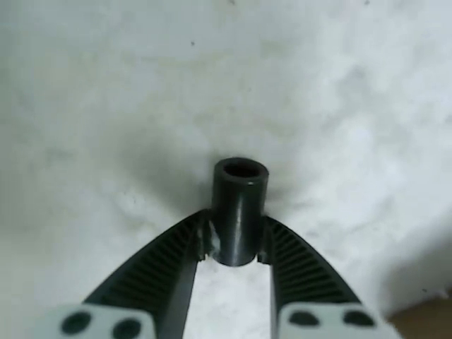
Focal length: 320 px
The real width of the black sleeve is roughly 17 mm.
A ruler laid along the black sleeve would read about 38 mm.
